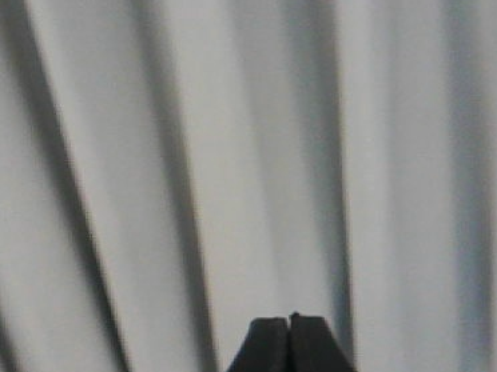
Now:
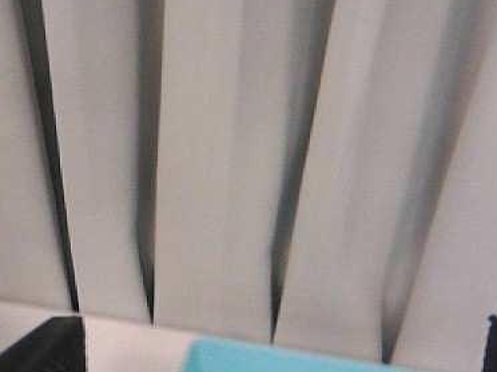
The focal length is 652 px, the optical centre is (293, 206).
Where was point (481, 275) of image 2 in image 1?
out of view
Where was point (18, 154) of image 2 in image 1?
[87, 333]
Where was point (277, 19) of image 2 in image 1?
[299, 165]
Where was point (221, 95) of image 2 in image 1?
[261, 243]
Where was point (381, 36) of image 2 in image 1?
[397, 161]
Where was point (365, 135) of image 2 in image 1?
[405, 253]
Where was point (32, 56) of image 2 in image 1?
[89, 242]
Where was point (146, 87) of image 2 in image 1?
[193, 249]
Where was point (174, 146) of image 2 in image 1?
[227, 298]
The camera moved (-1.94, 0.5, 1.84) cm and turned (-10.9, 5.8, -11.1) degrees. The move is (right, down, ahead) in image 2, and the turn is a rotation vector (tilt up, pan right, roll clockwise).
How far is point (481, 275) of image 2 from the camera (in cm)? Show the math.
Match in image 1: out of view, so can't triangulate
Depth by eye ≈ 57.4 cm
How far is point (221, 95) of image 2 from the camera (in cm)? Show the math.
Match in image 1: (261, 243)
Lens distortion: small
Corrected for the turn = (261, 243) rotated by (10.9, -5.8, 11.1) degrees = (199, 105)
Shift in x = 199 - 221 = -22 px
Pixels from centre = 199 - 293 = -94 px
Depth = (focal length · move right - pixels from centre · move ahead) / shift = (652 · (-1.94) - (-94) · 1.84) / (-22) = (-1264.88 - (-172.96)) / (-22) = -1091.92 / (-22) = 49.6 cm
